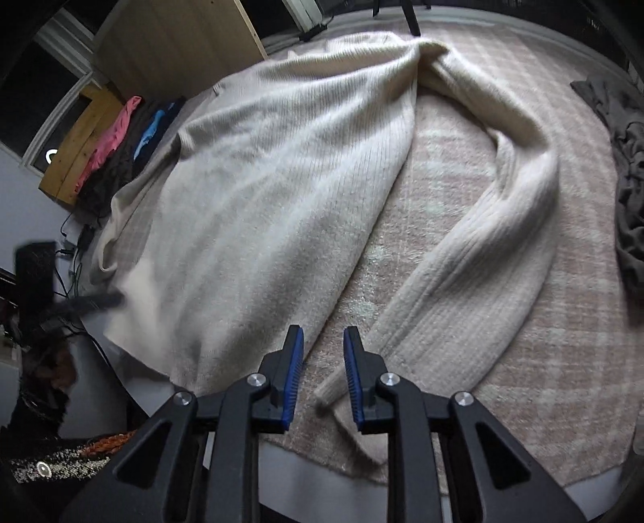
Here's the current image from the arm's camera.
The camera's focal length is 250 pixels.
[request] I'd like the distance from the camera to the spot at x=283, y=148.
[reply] 19.8 centimeters
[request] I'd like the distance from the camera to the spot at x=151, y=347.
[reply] 18.9 centimeters
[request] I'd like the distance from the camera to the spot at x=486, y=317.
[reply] 10.6 centimeters
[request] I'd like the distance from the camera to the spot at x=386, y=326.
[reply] 12.5 centimeters
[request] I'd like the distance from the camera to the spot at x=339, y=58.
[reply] 22.3 centimeters
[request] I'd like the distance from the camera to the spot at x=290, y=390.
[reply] 7.6 centimeters
